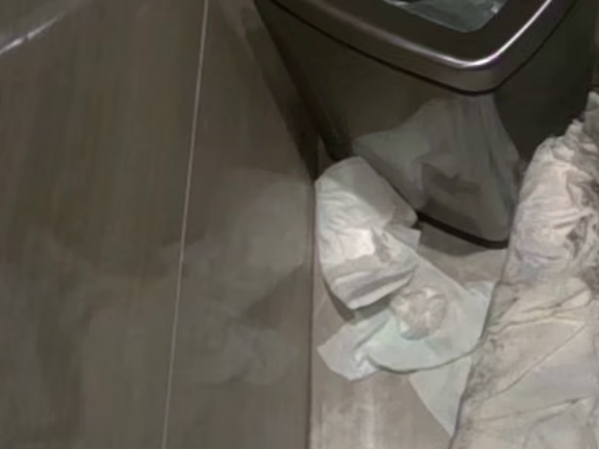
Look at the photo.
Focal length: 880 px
[request] how far is it the spot at (421, 144) to the spot at (80, 294)
(a) 0.323 meters
(b) 0.544 meters
(c) 0.192 meters
[reply] (a)
[request] how far is it the spot at (346, 33) to the spot at (174, 378)
(a) 0.235 meters
(b) 0.503 meters
[reply] (a)
[request] how far is it the spot at (401, 221) to the spot at (78, 375)
(a) 0.212 meters
(b) 0.434 meters
[reply] (b)
